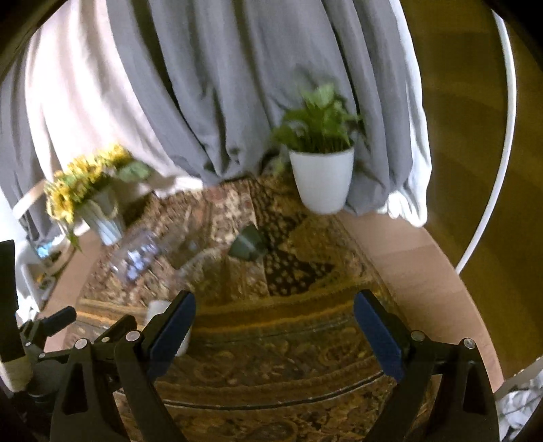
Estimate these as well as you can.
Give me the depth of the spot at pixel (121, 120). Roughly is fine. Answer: The spot at pixel (121, 120) sits about 40 centimetres away.
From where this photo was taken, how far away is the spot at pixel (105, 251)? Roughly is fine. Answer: Roughly 46 centimetres from the viewpoint.
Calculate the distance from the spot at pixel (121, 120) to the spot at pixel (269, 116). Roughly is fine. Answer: About 42 centimetres.
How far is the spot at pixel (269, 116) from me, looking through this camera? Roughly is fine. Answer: Its depth is about 48 centimetres.
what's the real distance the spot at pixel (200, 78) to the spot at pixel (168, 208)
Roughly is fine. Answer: Roughly 39 centimetres in a straight line.
